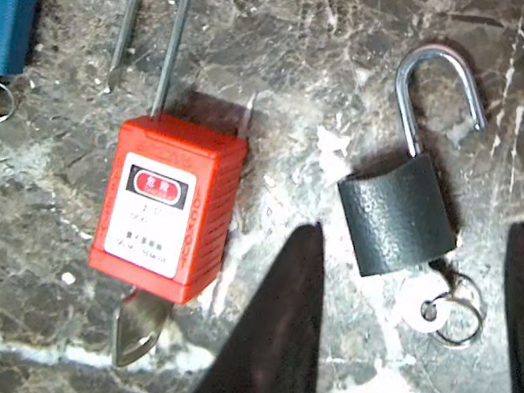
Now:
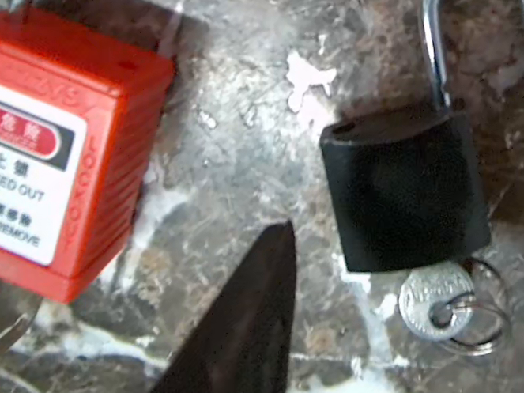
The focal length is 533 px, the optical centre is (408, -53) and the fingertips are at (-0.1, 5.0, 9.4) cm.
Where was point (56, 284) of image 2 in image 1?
[177, 291]
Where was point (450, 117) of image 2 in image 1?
[418, 158]
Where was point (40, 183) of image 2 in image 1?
[168, 220]
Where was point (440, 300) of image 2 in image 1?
[427, 299]
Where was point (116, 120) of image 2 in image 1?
[213, 174]
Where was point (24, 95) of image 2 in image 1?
[160, 163]
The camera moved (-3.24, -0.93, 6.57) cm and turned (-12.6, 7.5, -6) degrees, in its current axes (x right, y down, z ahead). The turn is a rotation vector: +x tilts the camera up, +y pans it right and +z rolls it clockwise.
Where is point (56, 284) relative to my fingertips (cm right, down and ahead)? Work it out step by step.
In image 1: (177, 291)
Lens distortion: small
Corrected for the turn = (177, 291) rotated by (12.6, -7.5, 6) degrees = (90, 133)
Shift in y = 133 - 284 = -151 px
Pixels from centre = 133 - (-53) = 186 px
Depth = (focal length * move down - pixels from centre * move ahead) / shift = (533 * (-0.93) - 186 * 6.57) / (-151) = (-495.69 - 1222.02) / (-151) = -1717.71 / (-151) = 11.4 cm
Right of the camera ≈ -7.6 cm
Down from the camera ≈ 6.7 cm
From the fingertips = (right, down, depth) - fingertips = (-7.6, 6.7, 11.4) - (-0.1, 5.0, 9.4) = (-7.5, 1.7, 2.0) cm
Between the fingers? no
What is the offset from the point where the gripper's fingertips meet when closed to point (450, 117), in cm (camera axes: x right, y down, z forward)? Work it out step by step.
In image 1: (418, 158)
Lens distortion: small
Corrected for the turn = (418, 158) rotated by (12.6, -7.5, 6) degrees = (334, 29)
Shift in x = 334 - 450 = -116 px
Pixels from centre = 334 - 408 = -74 px
Depth = (focal length * move right - pixels from centre * move ahead) / shift = (533 * (-3.24) - (-74) * 6.57) / (-116) = (-1726.92 - (-486.18)) / (-116) = -1240.74 / (-116) = 10.7 cm
Right of the camera ≈ 0.9 cm
Down from the camera ≈ 3.2 cm
From the fingertips = (right, down, depth) - fingertips = (0.9, 3.2, 10.7) - (-0.1, 5.0, 9.4) = (1.0, -1.8, 1.3) cm
Between the fingers? no
